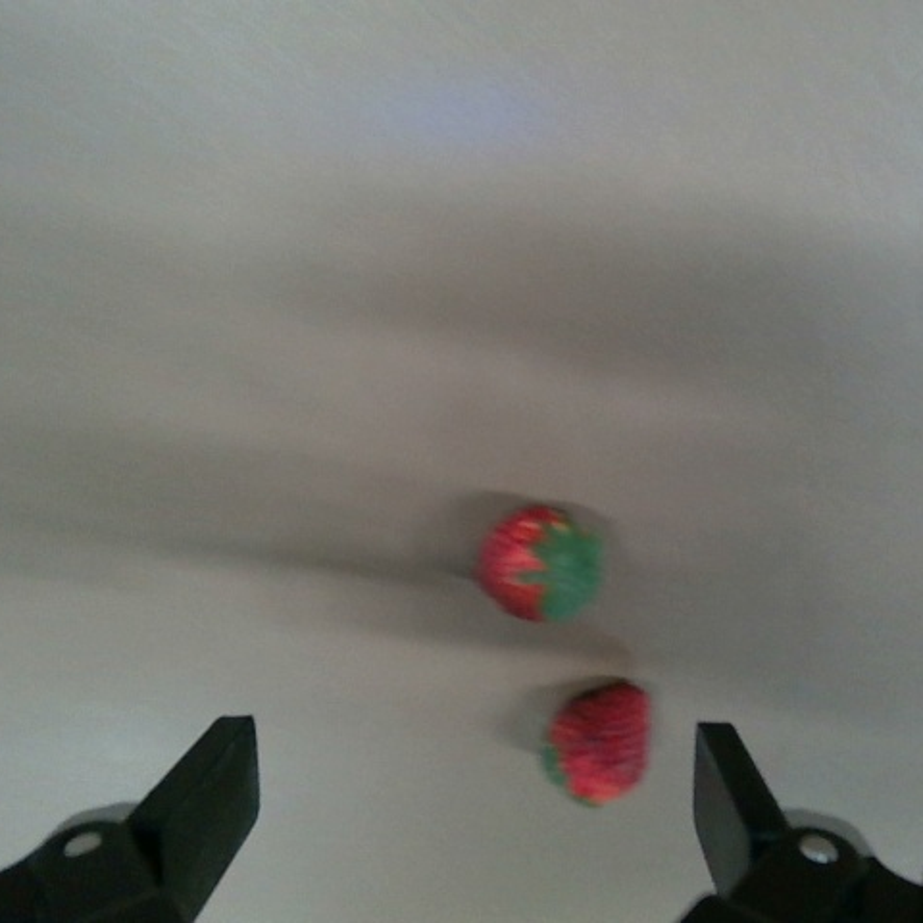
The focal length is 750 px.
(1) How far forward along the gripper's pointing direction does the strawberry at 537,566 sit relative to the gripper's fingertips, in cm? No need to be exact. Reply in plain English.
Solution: 3 cm in the pointing direction.
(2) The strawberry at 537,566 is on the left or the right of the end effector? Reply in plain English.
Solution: Right.
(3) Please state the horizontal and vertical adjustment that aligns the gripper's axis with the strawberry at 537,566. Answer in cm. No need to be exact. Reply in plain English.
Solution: Go 1 cm to the right and 3 cm up.
